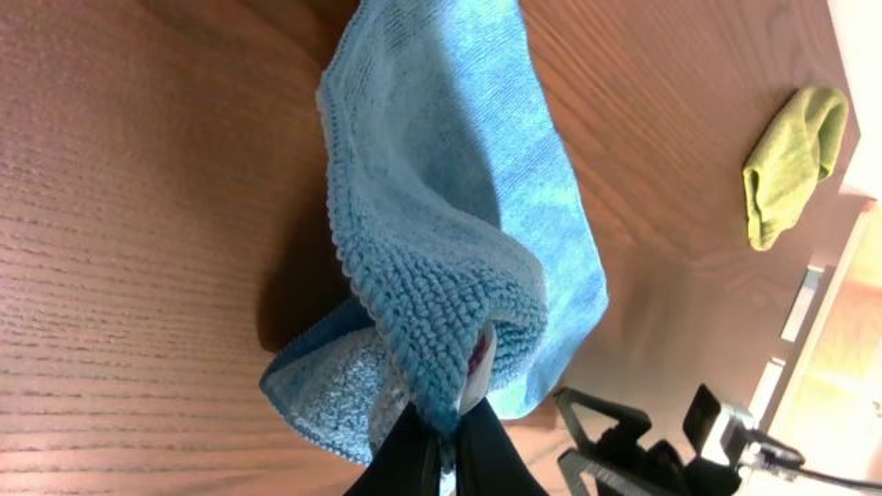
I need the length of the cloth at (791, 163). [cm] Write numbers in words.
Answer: Seventeen centimetres
